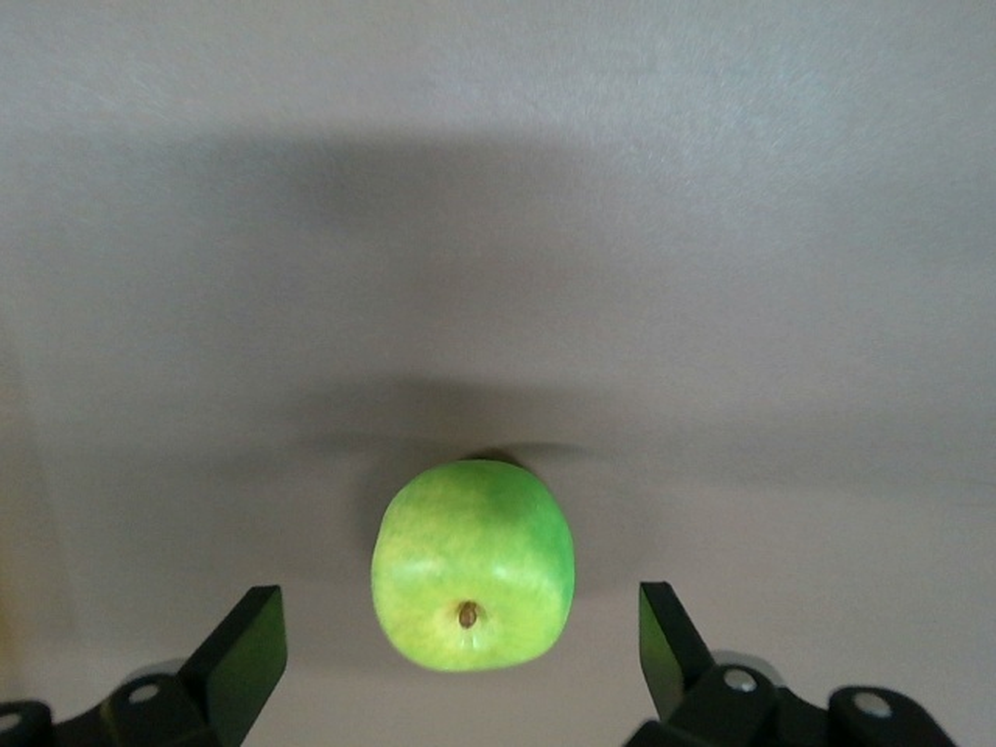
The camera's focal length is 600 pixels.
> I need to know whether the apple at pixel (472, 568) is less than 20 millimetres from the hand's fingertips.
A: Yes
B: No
B
